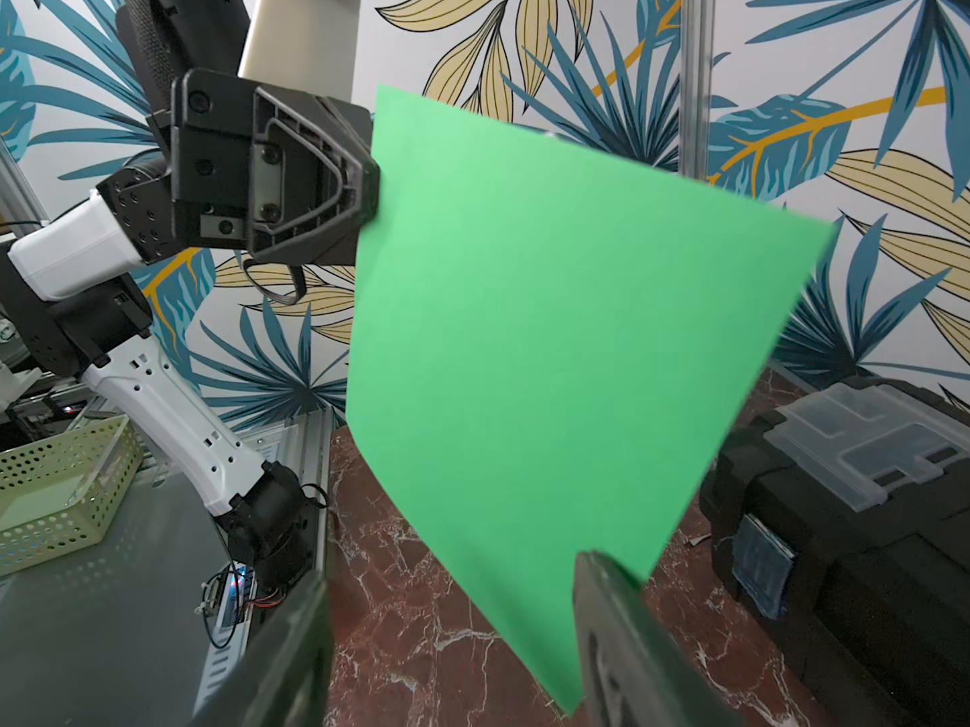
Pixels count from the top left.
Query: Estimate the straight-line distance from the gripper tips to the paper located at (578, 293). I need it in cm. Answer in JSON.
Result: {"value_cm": 6.1}
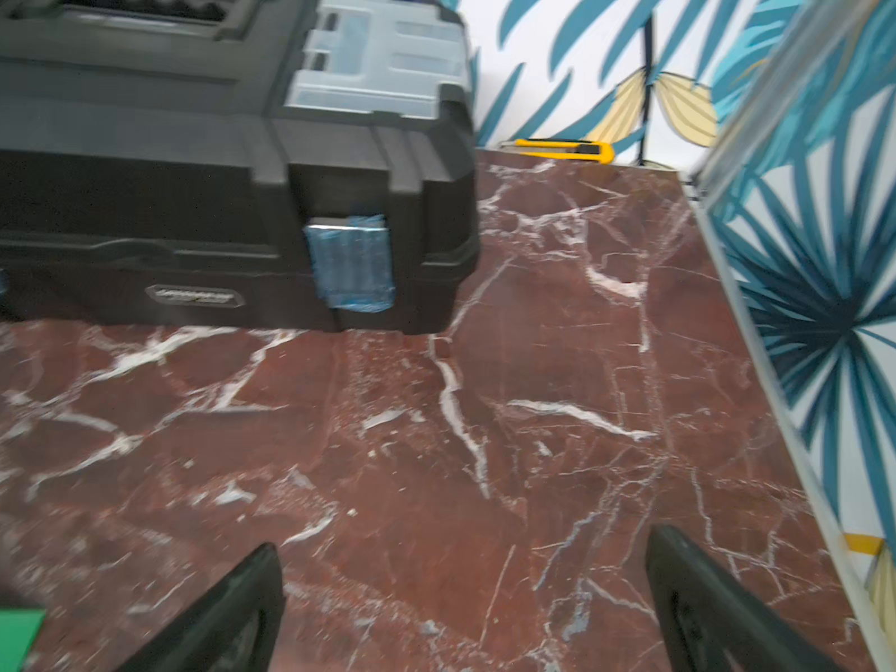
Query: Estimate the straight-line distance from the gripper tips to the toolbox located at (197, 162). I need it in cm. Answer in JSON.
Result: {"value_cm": 21.7}
